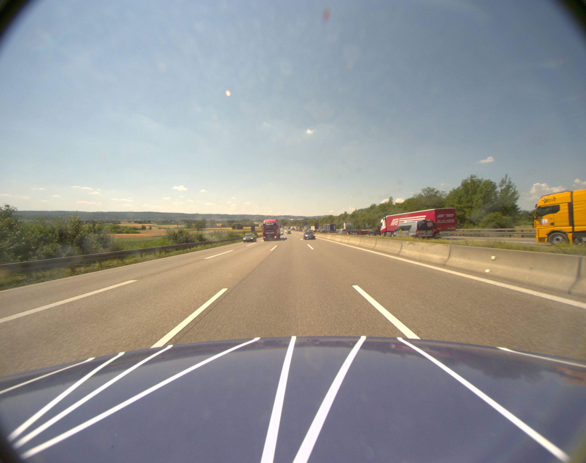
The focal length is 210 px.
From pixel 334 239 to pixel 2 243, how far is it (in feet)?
90.6

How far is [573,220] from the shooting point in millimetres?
13487

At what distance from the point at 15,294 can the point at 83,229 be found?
8.57 metres

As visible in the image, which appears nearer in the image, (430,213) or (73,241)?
(73,241)

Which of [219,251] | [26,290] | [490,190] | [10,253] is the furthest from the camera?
[490,190]

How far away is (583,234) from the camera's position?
13.0m

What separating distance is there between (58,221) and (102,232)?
354 centimetres

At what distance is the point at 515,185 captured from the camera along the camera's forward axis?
1814 inches

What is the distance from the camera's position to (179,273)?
9079 millimetres

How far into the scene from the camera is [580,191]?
13194 mm

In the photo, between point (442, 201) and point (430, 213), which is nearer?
point (430, 213)

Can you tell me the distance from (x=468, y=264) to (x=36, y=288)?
15135 mm

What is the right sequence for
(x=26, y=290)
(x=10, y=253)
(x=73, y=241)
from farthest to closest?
(x=73, y=241) > (x=10, y=253) > (x=26, y=290)

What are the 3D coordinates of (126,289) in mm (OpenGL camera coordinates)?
(-5410, -1796, -6654)

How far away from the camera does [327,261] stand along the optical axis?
35.2 feet

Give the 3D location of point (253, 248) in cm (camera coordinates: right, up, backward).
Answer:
(-444, -154, -2236)

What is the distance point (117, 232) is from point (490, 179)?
225 feet

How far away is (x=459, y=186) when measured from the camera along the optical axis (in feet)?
197

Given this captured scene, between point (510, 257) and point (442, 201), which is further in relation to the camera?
point (442, 201)

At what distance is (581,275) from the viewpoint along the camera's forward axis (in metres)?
4.22

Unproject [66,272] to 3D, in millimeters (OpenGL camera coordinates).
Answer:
(-10130, -1695, -9143)

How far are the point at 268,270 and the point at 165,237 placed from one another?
21619 millimetres

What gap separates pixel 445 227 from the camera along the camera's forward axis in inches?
853
